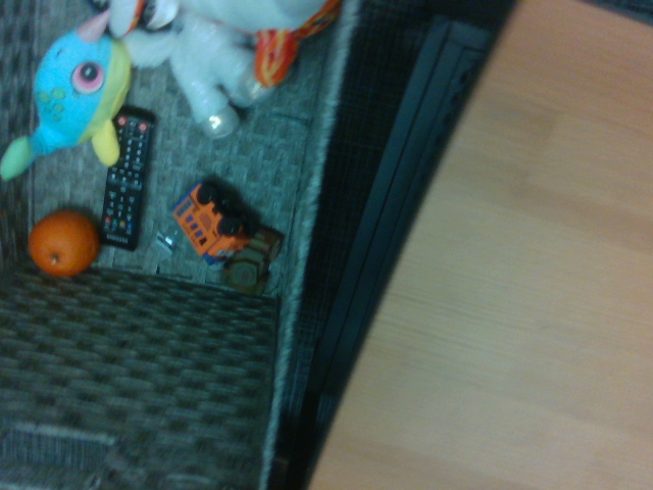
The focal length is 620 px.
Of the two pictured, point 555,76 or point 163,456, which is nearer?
point 555,76

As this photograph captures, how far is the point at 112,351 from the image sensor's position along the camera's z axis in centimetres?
64.4

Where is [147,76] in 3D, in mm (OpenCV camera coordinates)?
(-201, -192, 699)

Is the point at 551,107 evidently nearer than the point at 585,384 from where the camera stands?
Yes

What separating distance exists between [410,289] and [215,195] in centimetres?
48.4

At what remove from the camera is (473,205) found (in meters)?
0.271

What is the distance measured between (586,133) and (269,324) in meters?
0.528

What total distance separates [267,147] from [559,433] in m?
0.494

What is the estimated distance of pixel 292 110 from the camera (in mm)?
703

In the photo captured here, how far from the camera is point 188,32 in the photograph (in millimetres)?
626

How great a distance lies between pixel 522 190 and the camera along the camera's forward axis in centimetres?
26.7

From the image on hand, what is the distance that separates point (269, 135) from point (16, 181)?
0.310 m

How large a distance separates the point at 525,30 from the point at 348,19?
15.3 cm

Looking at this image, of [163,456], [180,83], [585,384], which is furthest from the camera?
[180,83]

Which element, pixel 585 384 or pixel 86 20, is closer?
pixel 585 384

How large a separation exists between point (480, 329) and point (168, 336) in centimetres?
46.4

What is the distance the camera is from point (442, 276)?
0.284 meters

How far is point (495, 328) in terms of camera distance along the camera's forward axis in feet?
0.961

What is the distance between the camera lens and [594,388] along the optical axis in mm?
302

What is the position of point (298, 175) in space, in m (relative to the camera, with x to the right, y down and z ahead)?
(-0.033, -0.085, 0.730)

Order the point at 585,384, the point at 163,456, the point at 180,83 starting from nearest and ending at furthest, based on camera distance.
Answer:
the point at 585,384
the point at 163,456
the point at 180,83

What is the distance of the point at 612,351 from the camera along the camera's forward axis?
0.294m

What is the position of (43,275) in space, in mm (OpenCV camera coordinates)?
(-342, 34, 754)
